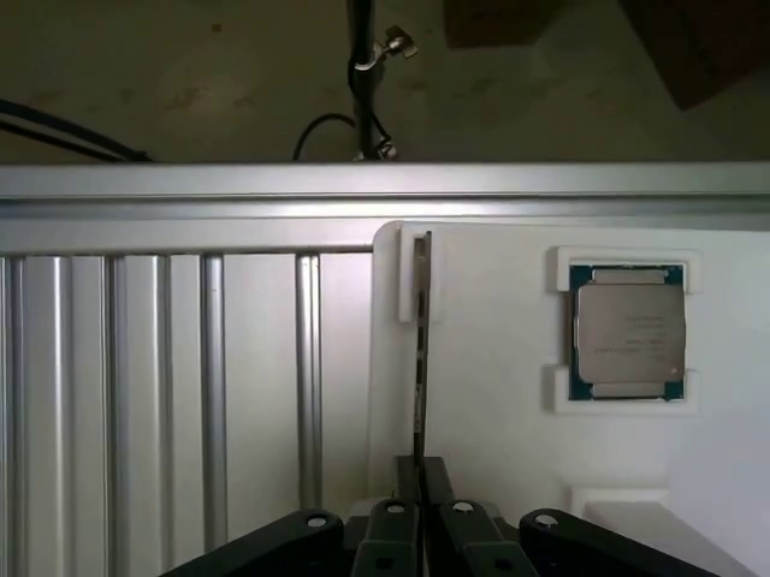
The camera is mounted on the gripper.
Wider than 10 centimeters? I mean the square silver-lidded processor chip. -> no
